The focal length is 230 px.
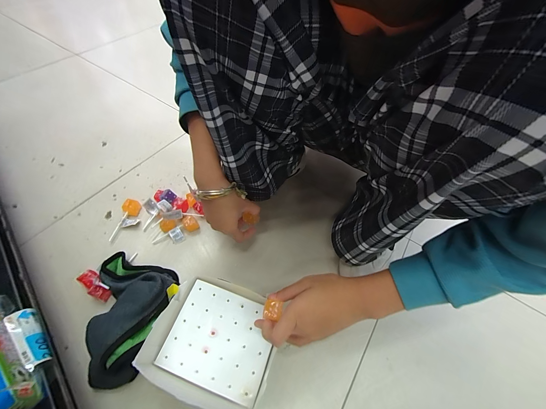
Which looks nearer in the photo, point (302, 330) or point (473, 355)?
point (302, 330)

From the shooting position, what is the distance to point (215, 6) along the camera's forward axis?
16.7 cm

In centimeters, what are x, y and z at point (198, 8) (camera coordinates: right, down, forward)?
(-5.3, -14.2, 16.8)

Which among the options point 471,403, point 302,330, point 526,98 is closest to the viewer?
point 526,98

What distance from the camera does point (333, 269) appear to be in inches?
17.58

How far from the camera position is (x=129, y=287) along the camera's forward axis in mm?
365

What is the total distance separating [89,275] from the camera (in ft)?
1.285

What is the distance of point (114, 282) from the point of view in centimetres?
37.7

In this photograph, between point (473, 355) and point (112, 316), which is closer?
point (112, 316)

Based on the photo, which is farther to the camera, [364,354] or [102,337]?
[364,354]

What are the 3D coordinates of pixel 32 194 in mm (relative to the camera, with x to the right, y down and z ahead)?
(-516, -20, 499)

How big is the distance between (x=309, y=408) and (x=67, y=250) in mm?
500

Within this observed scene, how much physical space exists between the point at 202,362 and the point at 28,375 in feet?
0.618

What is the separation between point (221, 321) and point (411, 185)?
31.7cm

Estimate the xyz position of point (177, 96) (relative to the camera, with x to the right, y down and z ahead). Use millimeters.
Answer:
(-147, -167, 359)

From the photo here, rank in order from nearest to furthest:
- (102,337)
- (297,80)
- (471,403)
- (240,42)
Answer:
(240,42) < (297,80) < (102,337) < (471,403)

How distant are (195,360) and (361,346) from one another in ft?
0.846

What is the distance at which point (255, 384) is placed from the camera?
0.316m

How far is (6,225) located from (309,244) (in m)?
0.530

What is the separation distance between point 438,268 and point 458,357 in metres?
0.263

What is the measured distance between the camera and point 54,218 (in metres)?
0.479

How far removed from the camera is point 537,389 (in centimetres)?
36.3

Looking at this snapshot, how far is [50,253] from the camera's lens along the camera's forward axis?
0.440 meters
